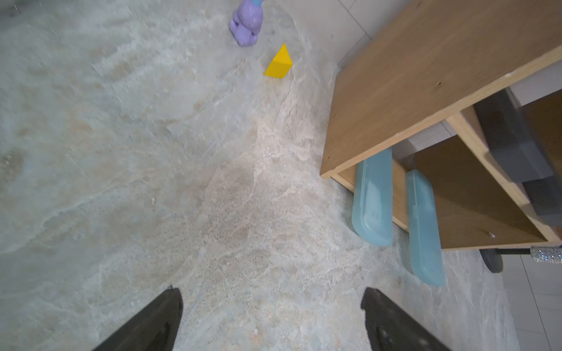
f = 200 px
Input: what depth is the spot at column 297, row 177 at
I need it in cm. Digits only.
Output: 28.3
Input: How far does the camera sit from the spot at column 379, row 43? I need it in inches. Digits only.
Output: 13.3
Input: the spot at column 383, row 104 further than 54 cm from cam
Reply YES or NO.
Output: NO
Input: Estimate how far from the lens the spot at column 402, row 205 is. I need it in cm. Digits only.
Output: 36.4
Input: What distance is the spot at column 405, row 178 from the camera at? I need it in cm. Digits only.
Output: 40.2
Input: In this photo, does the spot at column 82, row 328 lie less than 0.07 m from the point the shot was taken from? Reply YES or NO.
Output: NO
